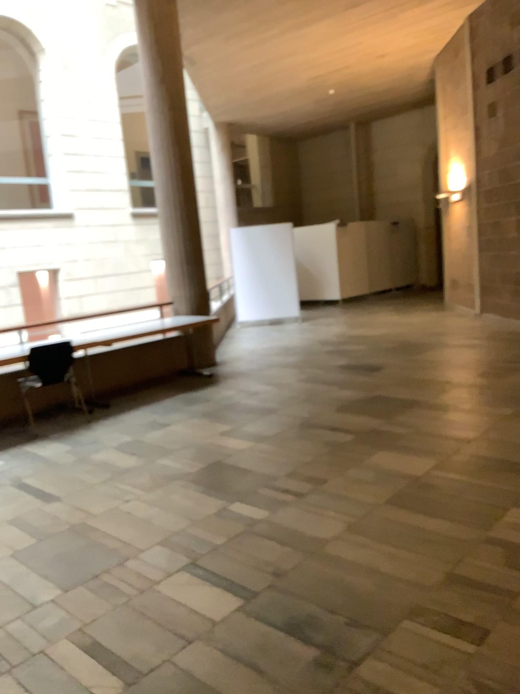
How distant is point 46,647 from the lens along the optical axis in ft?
7.61

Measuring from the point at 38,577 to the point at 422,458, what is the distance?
2437 millimetres

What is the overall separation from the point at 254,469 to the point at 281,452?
334 millimetres

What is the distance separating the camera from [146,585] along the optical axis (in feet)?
8.81

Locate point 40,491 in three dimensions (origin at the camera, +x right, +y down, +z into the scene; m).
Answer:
(-1.49, 0.98, 3.94)

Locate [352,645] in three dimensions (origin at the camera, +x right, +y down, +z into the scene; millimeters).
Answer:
(337, 1109, 2162)

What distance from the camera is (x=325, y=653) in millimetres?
2131

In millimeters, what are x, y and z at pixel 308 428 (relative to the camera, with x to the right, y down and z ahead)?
(386, 673, 4727)

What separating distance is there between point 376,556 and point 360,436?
5.60 ft

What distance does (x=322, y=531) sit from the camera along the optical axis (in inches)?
120

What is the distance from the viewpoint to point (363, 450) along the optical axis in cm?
416

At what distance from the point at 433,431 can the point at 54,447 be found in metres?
3.05

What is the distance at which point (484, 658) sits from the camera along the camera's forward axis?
205cm

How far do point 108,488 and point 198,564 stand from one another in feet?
4.16

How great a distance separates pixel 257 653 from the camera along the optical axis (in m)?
2.17

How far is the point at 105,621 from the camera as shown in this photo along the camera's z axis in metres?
2.45

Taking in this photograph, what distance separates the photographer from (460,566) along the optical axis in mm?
2605
